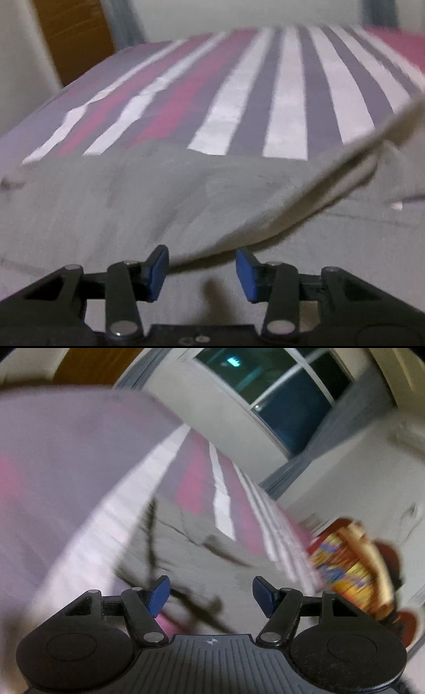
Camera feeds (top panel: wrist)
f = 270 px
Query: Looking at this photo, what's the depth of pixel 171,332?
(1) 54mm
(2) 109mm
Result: 1
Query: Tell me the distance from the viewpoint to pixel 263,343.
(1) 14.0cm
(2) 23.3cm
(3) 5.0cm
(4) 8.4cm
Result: 3
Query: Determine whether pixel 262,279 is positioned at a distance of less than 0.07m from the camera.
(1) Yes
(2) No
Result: 2
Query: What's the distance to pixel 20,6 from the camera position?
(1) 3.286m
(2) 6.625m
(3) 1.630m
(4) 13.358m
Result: 3
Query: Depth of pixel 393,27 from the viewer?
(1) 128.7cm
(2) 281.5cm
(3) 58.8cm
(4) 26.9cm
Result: 1
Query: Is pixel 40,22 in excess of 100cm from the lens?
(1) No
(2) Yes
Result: 2
